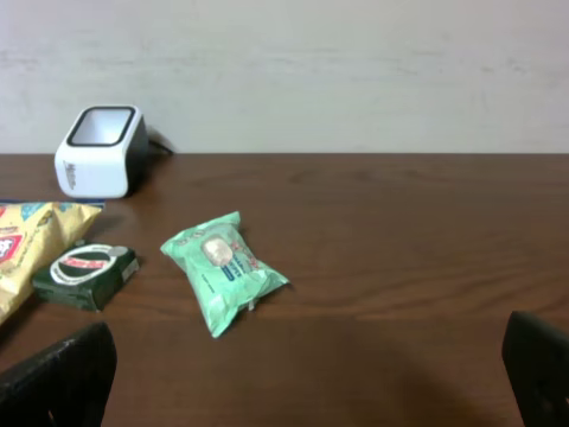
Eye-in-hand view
Operator: If the image were flipped left-to-right, on which side of the small dark green packet seen at x=81, y=280 would the mint-green packet seen at x=230, y=278 be, left or right?
Robot: left
Operator: Sweeping a sheet leftward across the whole view, which ends up covered first: the mint-green packet seen at x=230, y=278 or the white barcode scanner?
Robot: the mint-green packet
Operator: Pushing the white barcode scanner rightward: does that bring it nearer the image centre?
Robot: yes
Operator: Measuring distance in pixels from the image's bottom edge, which of the white barcode scanner or the mint-green packet seen at x=230, y=278 is closer?
Robot: the mint-green packet
Operator: Rebuilding this photo as paper cutout layers, should the white barcode scanner be placed in front of the mint-green packet seen at x=230, y=278?
Robot: no
Operator: In a depth map where nearer surfaces are rendered brighter, which of the mint-green packet seen at x=230, y=278 or the white barcode scanner would appear brighter?
Robot: the mint-green packet
